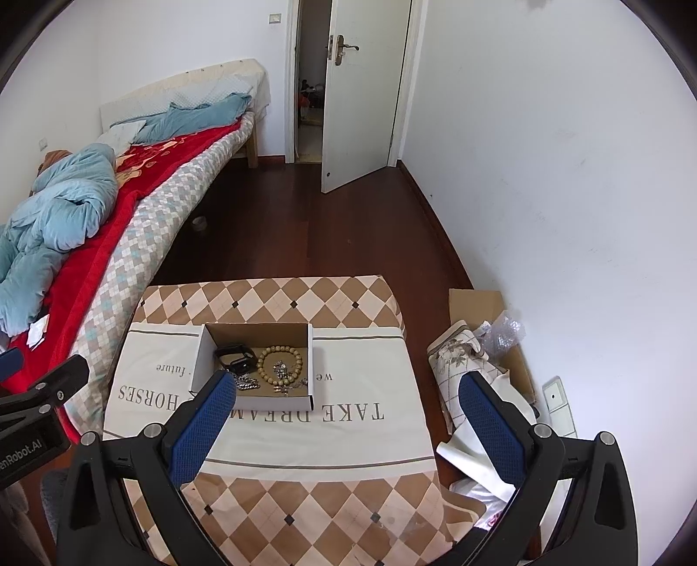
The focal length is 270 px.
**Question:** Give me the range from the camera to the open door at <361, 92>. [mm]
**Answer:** 1335 mm

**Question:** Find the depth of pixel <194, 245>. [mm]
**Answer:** 1284 mm

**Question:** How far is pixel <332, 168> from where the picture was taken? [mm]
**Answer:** 1603 mm

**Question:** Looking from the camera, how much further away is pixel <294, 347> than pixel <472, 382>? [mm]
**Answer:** 362 mm

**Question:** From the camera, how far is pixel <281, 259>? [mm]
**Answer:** 1252 mm

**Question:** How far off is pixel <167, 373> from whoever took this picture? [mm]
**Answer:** 393 mm

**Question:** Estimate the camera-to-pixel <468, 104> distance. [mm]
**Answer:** 954 mm

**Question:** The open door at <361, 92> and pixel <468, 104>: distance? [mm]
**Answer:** 720 mm

